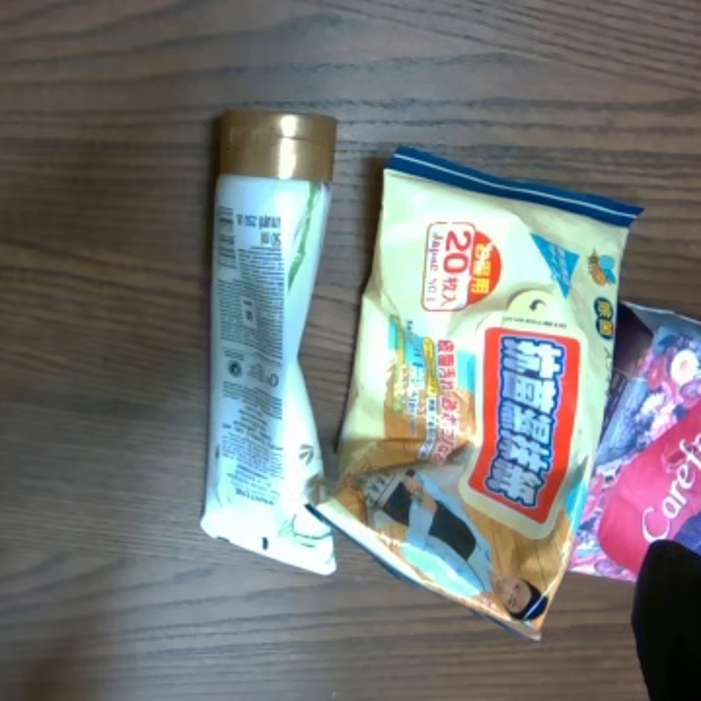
If the shiny gold cap at pixel (x=275, y=143) slid steadily leftward across the picture while the yellow packet at pixel (x=487, y=314) stayed put, would their side-to-side gap shrink at first?
Answer:
no
If the photo were flipped upside down, which of the shiny gold cap at pixel (x=275, y=143) or the yellow packet at pixel (x=487, y=314) would end up nearer the bottom edge?
Answer:
the shiny gold cap
To stack the shiny gold cap at pixel (x=275, y=143) on top of the yellow packet at pixel (x=487, y=314), which way across the picture must the shiny gold cap at pixel (x=275, y=143) be moved, left or right?
Answer:
right
